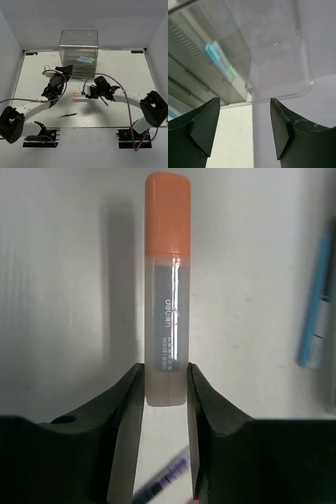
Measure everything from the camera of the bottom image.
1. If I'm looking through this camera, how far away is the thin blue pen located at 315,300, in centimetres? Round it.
24
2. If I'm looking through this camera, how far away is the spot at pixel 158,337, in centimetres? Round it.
13
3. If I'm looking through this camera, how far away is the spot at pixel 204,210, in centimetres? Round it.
22
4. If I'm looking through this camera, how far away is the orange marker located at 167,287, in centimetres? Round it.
13
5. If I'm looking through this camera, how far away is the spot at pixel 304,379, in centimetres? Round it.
25
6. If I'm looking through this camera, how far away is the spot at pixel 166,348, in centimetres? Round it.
13
